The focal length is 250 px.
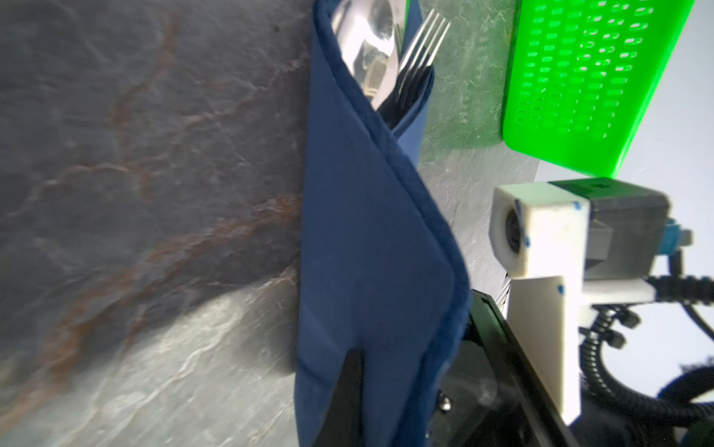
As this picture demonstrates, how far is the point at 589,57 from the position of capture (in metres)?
0.18

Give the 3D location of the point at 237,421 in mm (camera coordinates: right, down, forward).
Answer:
(-59, 90, 119)

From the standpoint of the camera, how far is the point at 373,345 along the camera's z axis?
0.08 m

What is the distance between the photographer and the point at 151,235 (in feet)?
0.25

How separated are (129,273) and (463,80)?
20.9 cm

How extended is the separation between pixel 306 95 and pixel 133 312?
0.294 feet

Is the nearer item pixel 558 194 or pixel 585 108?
pixel 558 194

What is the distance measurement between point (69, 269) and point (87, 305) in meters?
0.01

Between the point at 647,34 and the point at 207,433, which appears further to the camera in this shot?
the point at 647,34

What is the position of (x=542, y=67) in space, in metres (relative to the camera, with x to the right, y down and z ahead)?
(0.152, -0.119, 0.210)

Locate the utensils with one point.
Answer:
(370, 47)

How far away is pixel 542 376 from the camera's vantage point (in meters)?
0.11

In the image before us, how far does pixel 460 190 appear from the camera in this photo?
23.5 cm

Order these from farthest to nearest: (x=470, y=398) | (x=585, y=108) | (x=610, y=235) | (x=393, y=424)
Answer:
(x=585, y=108) > (x=470, y=398) > (x=610, y=235) > (x=393, y=424)

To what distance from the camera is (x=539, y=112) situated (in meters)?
0.23

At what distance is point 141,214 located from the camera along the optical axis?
7.2 cm

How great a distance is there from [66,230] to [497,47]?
27.2 cm

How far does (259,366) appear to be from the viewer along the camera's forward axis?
0.392ft
